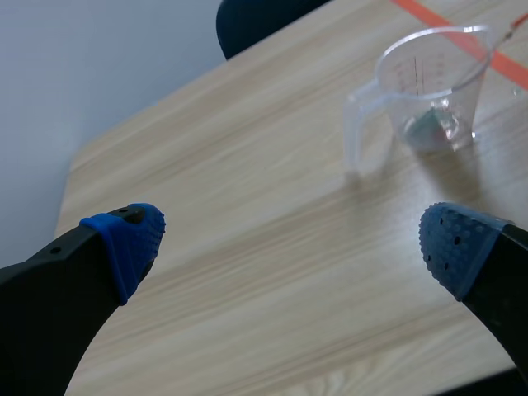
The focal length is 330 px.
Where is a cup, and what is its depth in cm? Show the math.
Location: (426, 82)
Endpoints: (406, 36), (428, 150)
Span in the image = √((428 − 406)² + (150 − 36)²) = 116 px
Real span ≈ 11.3 cm
Depth = focal length × real span ÷ span in the image = 330 × 11.3 ÷ 116 = 32.1 cm
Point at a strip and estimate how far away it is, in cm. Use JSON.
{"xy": [506, 66], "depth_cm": 35.0}
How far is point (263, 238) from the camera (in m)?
0.358
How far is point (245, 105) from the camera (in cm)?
51.0
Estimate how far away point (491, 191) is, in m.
0.285
